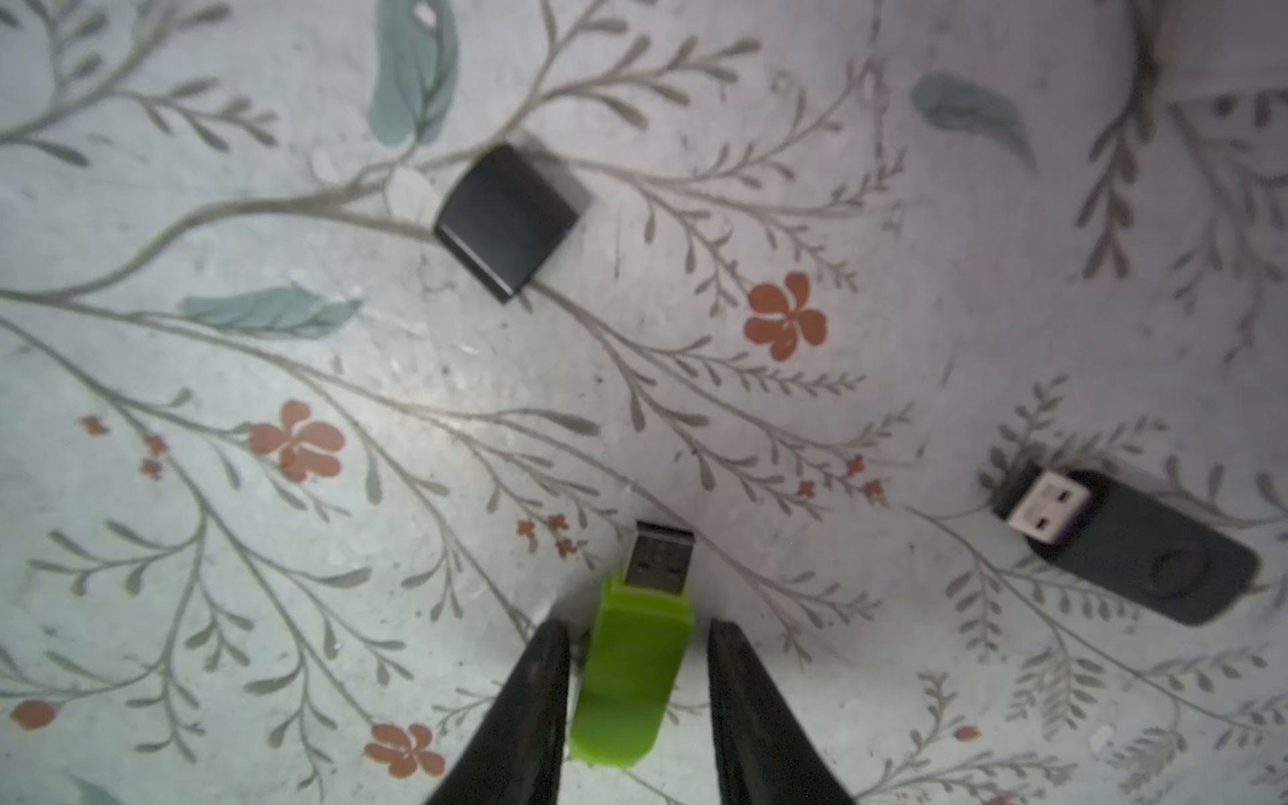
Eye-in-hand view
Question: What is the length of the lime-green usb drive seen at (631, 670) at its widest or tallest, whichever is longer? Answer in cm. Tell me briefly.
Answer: Measured end to end, the lime-green usb drive seen at (631, 670) is approximately 5.2 centimetres.

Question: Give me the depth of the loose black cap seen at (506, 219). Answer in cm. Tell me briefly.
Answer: The loose black cap seen at (506, 219) appears at a camera distance of 6.5 centimetres.

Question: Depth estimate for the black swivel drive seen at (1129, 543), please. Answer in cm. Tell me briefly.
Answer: The range from the camera to the black swivel drive seen at (1129, 543) is 8.6 centimetres.

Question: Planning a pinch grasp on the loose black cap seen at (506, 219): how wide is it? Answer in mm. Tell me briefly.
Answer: The physical width of the loose black cap seen at (506, 219) comes out to 17 millimetres.

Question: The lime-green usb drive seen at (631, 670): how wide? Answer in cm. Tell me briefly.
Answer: Width-wise, the lime-green usb drive seen at (631, 670) comes in at 1.9 centimetres.

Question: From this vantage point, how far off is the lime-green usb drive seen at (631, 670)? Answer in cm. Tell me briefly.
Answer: Measured from the camera, the lime-green usb drive seen at (631, 670) is 8.9 centimetres away.

